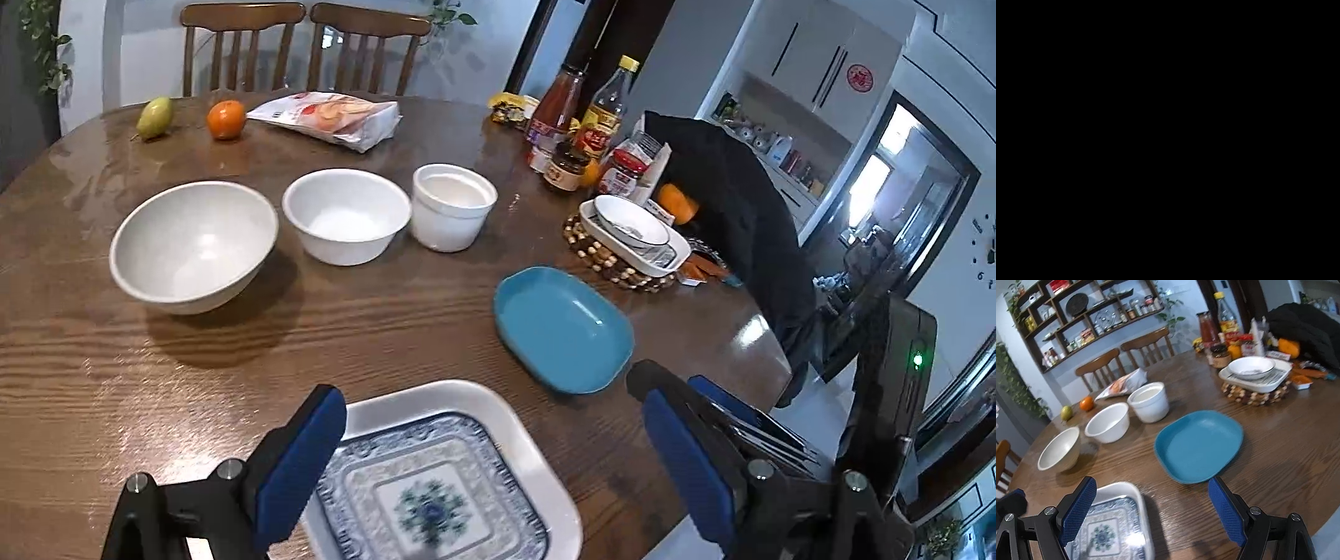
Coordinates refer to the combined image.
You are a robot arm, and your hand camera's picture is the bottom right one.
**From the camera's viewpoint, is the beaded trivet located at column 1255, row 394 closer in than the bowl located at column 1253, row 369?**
yes

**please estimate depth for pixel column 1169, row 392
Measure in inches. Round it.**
17 in

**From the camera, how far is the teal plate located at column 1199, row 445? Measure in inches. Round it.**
10 in

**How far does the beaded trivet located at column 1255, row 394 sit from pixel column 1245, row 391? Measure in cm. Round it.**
2 cm

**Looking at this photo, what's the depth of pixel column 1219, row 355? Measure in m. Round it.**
0.42 m

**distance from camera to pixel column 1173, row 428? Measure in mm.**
278 mm

